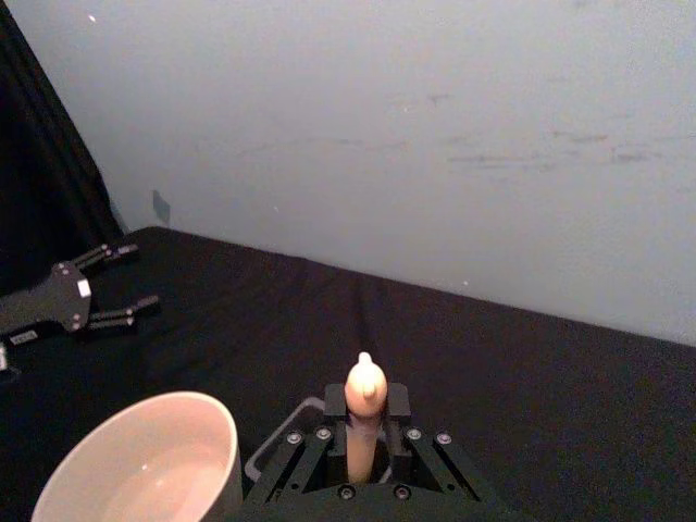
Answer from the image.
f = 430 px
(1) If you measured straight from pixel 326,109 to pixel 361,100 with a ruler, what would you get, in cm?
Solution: Roughly 4.9 centimetres.
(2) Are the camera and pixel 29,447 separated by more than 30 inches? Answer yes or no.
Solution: No.
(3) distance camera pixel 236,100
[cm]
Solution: I'd say 55.4 centimetres.
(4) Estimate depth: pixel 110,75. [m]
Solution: Roughly 0.700 metres from the viewpoint.
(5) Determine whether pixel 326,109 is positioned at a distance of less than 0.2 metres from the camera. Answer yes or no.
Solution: No.
